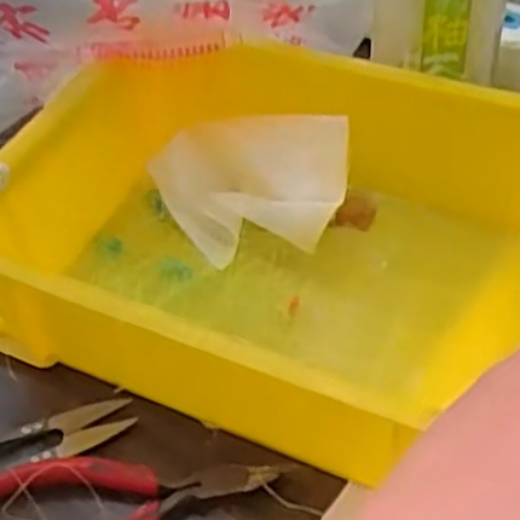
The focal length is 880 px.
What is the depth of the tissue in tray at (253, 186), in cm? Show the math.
Endpoints: (147, 171), (348, 171)
True span ≈ 9.8 cm
Apparent span = 348 - 147 = 201 px
Distance = focal length · true span / apparent span = 880 · 9.8 / 201 = 42.9 cm
